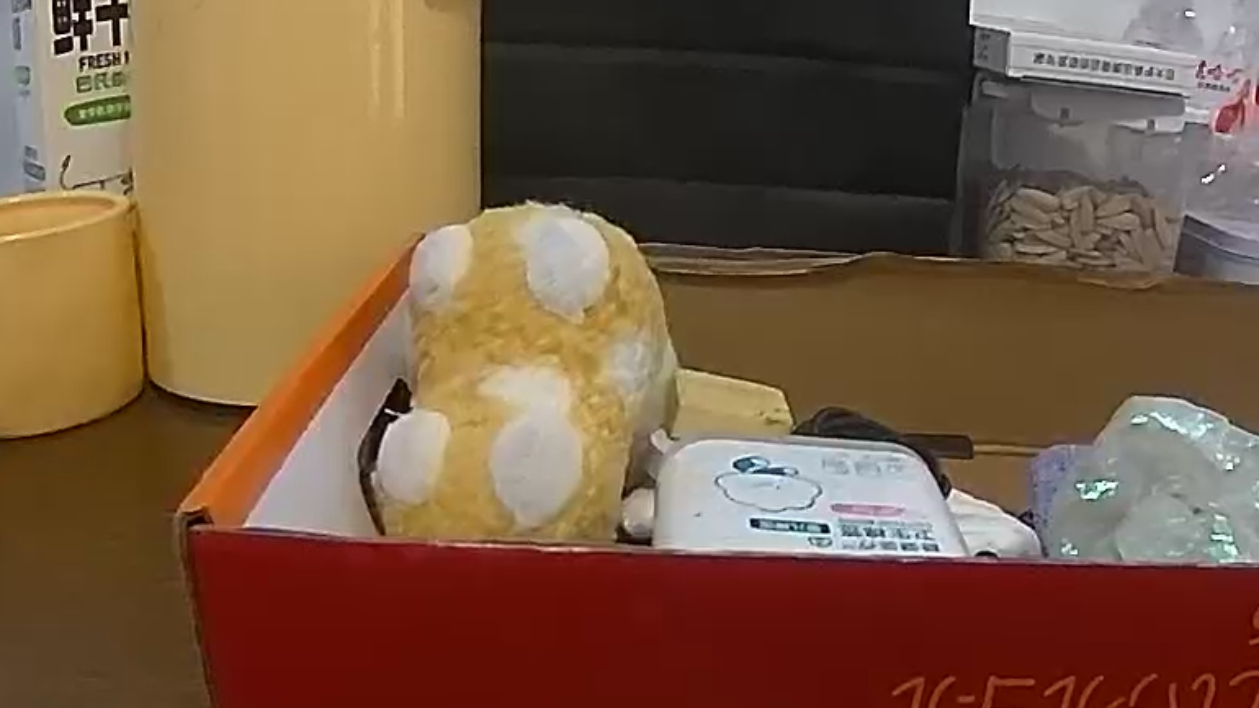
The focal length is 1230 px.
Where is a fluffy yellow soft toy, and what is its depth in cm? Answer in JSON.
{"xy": [532, 396], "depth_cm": 26.5}
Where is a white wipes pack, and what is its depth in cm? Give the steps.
Location: (810, 502)
Opposite edges: (654, 491), (947, 501)
Apparent size = √((947 − 654)² + (501 − 491)²) = 293 px
Real size ≈ 6.0 cm
Distance = focal length × real size ÷ apparent size = 1230 × 6.0 ÷ 293 = 25.2 cm
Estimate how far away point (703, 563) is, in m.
0.187
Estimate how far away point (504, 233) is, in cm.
27.8
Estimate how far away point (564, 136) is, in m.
0.551
